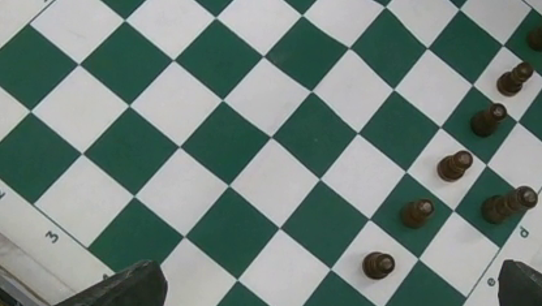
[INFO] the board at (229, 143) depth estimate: 13.1 in
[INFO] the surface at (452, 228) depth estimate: 12.7 in
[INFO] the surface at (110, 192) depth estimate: 12.8 in
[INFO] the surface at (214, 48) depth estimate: 13.8 in
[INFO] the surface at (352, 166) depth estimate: 13.1 in
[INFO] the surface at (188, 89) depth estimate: 13.5 in
